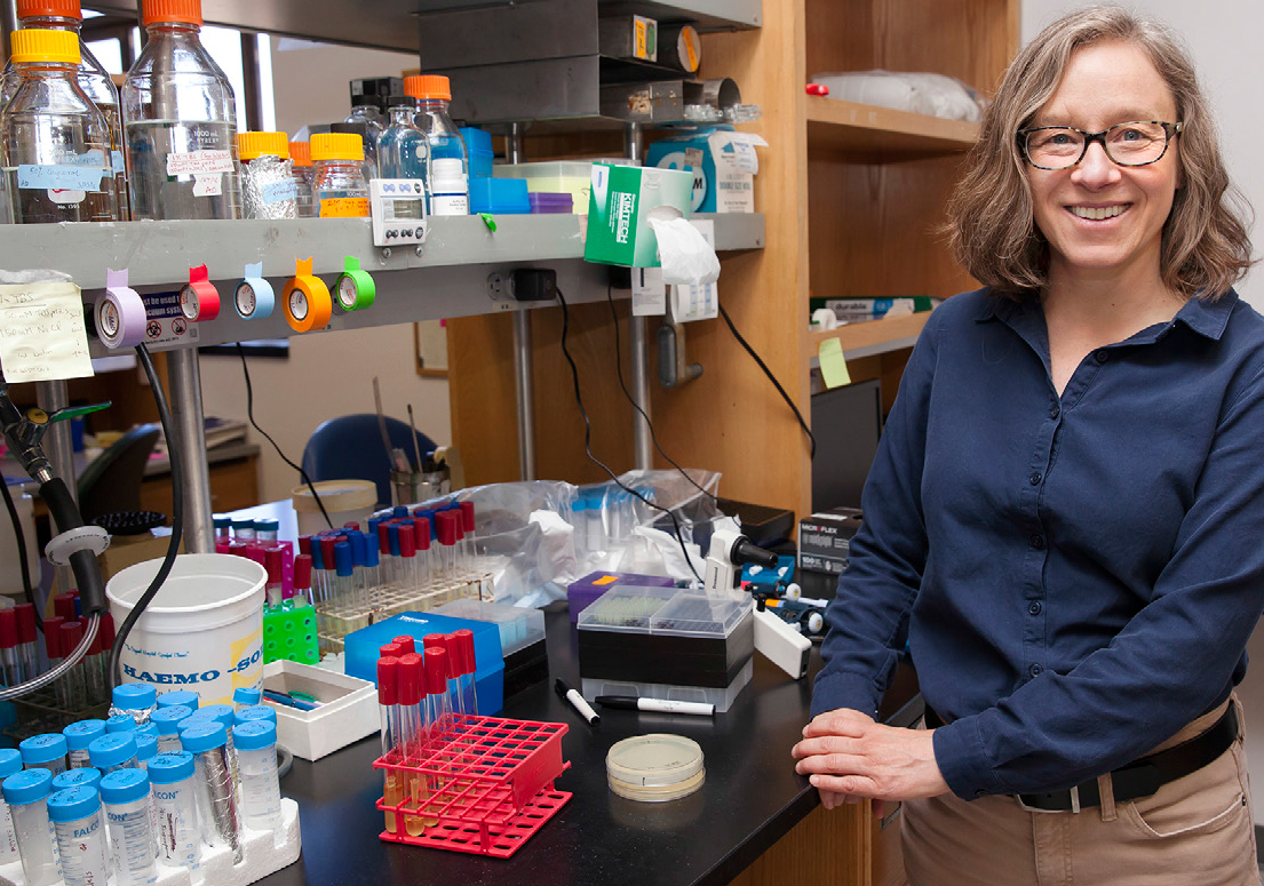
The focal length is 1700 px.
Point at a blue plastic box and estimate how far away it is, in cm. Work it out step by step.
Position in the image: (419, 630)
Edge pixels: (347, 635), (503, 665)
Size in pixels = sqrt((503 - 347)^2 + (665 - 635)^2) = 159 px
Physical size: about 16.5 cm
Depth = focal length * physical size / size in pixels = 1700 * 16.5 / 159 = 176.4 cm
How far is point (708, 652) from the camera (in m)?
1.770
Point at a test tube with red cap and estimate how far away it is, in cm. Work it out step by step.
Position in the image: (389, 732)
Edge pixels: (387, 656), (392, 832)
Size in pixels = sqrt((392 - 387)^2 + (832 - 656)^2) = 176 px
Physical size: about 16.1 cm
Depth = focal length * physical size / size in pixels = 1700 * 16.1 / 176 = 155.5 cm
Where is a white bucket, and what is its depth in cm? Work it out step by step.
Position in the image: (193, 624)
Edge pixels: (110, 605), (262, 643)
Size in pixels = sqrt((262 - 110)^2 + (643 - 605)^2) = 157 px
Physical size: about 14.5 cm
Depth = focal length * physical size / size in pixels = 1700 * 14.5 / 157 = 157.0 cm
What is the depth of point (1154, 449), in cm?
161.1
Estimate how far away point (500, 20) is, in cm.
217.0
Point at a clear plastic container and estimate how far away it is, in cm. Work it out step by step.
Position in the image: (176, 809)
Edge pixels: (169, 753), (182, 865)
Size in pixels = sqrt((182 - 169)^2 + (865 - 753)^2) = 113 px
Physical size: about 9.3 cm
Depth = focal length * physical size / size in pixels = 1700 * 9.3 / 113 = 139.9 cm
